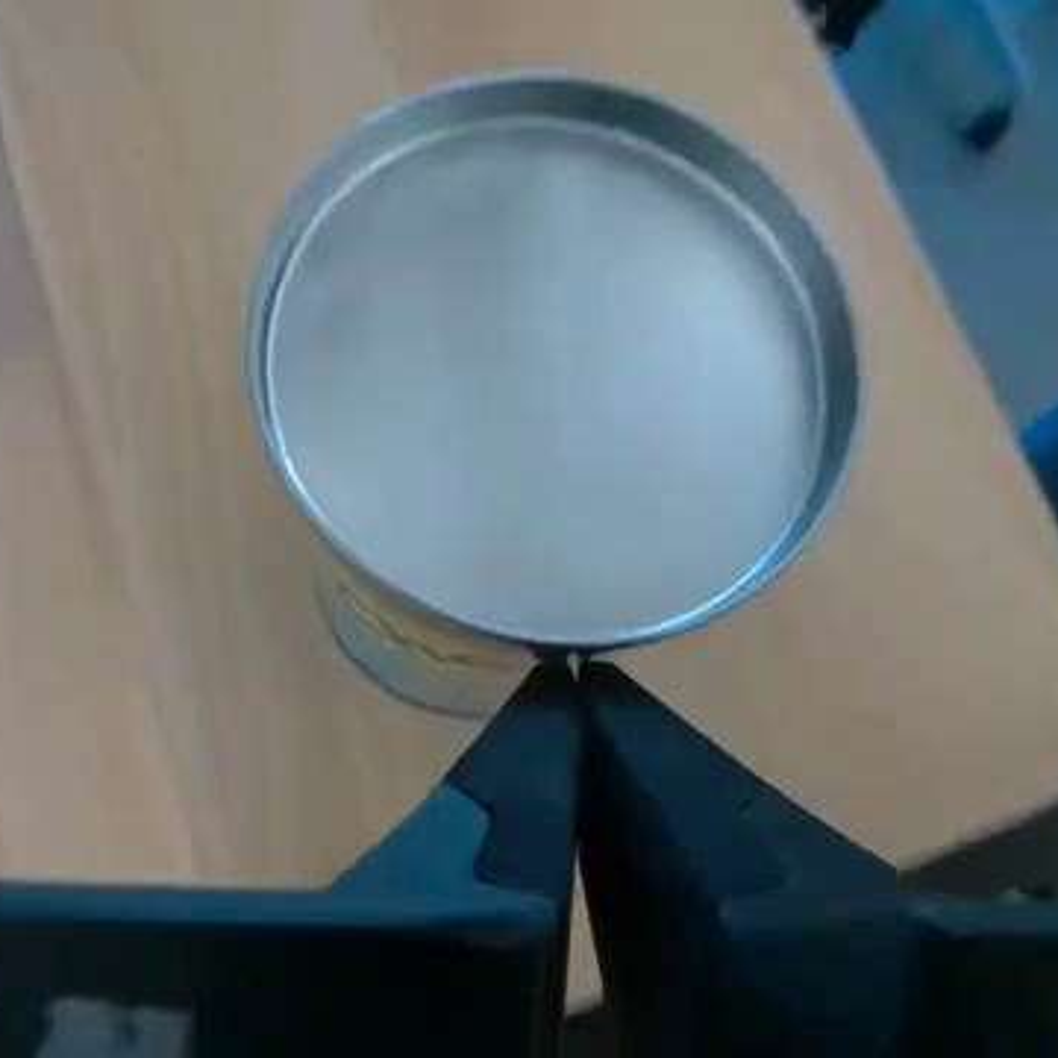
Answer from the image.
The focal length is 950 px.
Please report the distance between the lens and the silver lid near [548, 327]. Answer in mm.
115mm

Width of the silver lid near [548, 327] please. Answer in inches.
2.8in

